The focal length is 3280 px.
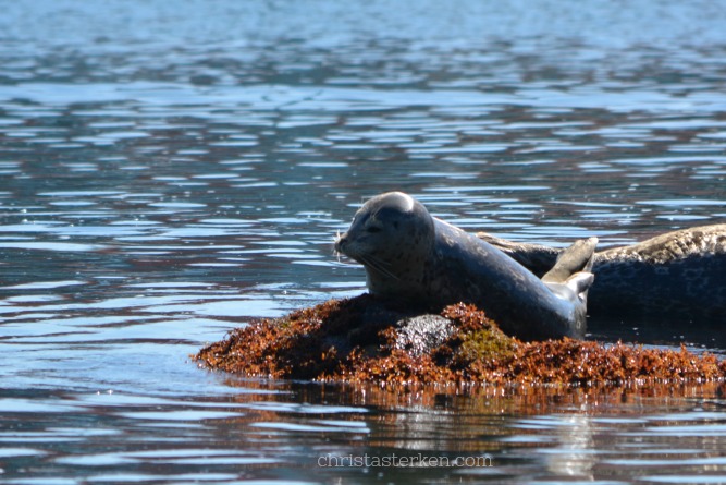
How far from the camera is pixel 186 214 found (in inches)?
1224

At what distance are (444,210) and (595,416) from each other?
16.1 metres

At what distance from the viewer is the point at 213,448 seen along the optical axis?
13500mm

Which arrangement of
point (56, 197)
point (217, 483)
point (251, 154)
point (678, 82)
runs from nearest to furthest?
point (217, 483) → point (56, 197) → point (251, 154) → point (678, 82)

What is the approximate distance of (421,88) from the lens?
196ft

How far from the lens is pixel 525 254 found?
2230 cm

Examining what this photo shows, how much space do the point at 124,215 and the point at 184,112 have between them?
71.3 feet

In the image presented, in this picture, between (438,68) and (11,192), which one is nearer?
(11,192)

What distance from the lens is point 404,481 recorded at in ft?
40.6

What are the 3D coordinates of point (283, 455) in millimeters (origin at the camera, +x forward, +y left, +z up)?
(13250, 320, -856)

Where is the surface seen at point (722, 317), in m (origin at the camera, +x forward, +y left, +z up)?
(22.11, -2.42, -0.51)

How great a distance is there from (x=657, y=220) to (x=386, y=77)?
35.6 m

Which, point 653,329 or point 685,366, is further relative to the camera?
point 653,329

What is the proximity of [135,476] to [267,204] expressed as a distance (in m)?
20.1

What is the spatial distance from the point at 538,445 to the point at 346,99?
43091 mm

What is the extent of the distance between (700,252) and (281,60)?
51885 millimetres

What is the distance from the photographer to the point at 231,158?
40906 mm

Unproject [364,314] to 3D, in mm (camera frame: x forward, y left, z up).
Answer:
(17609, -6, -385)

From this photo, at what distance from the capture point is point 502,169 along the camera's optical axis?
124ft

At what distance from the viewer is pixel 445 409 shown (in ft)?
50.5

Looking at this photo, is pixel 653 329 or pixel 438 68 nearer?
pixel 653 329

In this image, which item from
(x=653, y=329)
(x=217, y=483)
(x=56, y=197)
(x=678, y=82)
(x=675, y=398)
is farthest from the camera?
(x=678, y=82)

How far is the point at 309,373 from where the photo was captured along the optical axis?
55.7 feet
